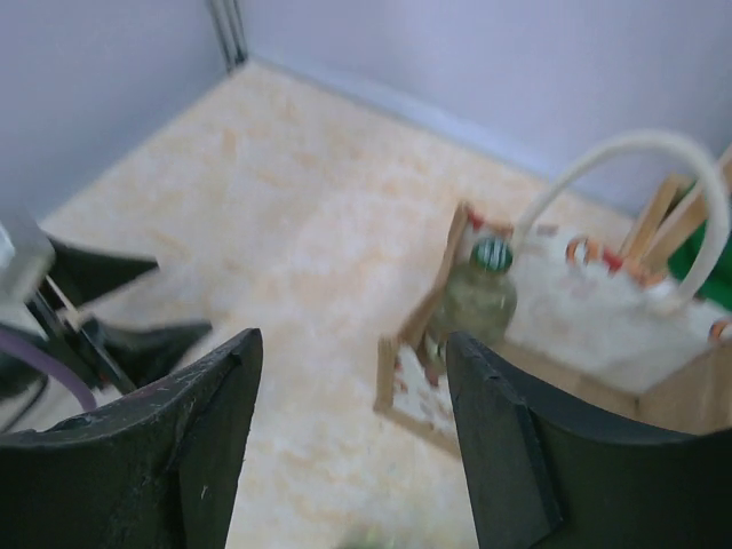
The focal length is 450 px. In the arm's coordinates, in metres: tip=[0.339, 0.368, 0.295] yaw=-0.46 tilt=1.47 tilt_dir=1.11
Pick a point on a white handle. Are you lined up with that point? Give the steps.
White handle: at (646, 140)
Spot straight below the gripper: (363, 487)
Error right in the image ≈ 0.158 m
Error up in the image ≈ 0.131 m
Image right, in the arm's axes = (cos(yaw), sin(yaw)) = (cos(-0.46), sin(-0.46)) = (0.896, -0.444)
Image up, in the arm's axes = (-sin(yaw), cos(yaw)) = (0.444, 0.896)
Move = error right × image right + error up × image up = 0.158 × (0.896, -0.444) + 0.131 × (0.444, 0.896) = (0.200, 0.047) m
Goal = tip + move = (0.339, 0.368) + (0.200, 0.047) = (0.539, 0.415) m
Length of the move = √(0.200² + 0.047²) = 0.205 m
Lined up (within 0.02 m)? 0.205 ≥ 0.02, so no
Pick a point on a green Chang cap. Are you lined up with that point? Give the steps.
Green Chang cap: at (492, 254)
Spot straight below the gripper: (363, 487)
Error right in the image ≈ 0.087 m
Error up in the image ≈ 0.112 m
Image right, in the arm's axes = (cos(yaw), sin(yaw)) = (cos(-0.46), sin(-0.46)) = (0.896, -0.444)
Image up, in the arm's axes = (-sin(yaw), cos(yaw)) = (0.444, 0.896)
Move = error right × image right + error up × image up = 0.087 × (0.896, -0.444) + 0.112 × (0.444, 0.896) = (0.128, 0.062) m
Goal = tip + move = (0.339, 0.368) + (0.128, 0.062) = (0.467, 0.430) m
Length of the move = √(0.128² + 0.062²) = 0.142 m
Lined up (within 0.02 m)? 0.142 ≥ 0.02, so no
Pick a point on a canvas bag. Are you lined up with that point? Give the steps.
Canvas bag: at (606, 328)
Spot straight below the gripper: (363, 487)
Error right in the image ≈ 0.201 m
Error up in the image ≈ 0.103 m
Image right, in the arm's axes = (cos(yaw), sin(yaw)) = (cos(-0.46), sin(-0.46)) = (0.896, -0.444)
Image up, in the arm's axes = (-sin(yaw), cos(yaw)) = (0.444, 0.896)
Move = error right × image right + error up × image up = 0.201 × (0.896, -0.444) + 0.103 × (0.444, 0.896) = (0.226, 0.003) m
Goal = tip + move = (0.339, 0.368) + (0.226, 0.003) = (0.565, 0.371) m
Length of the move = √(0.226² + 0.003²) = 0.226 m
Lined up (within 0.02 m)? 0.226 ≥ 0.02, so no
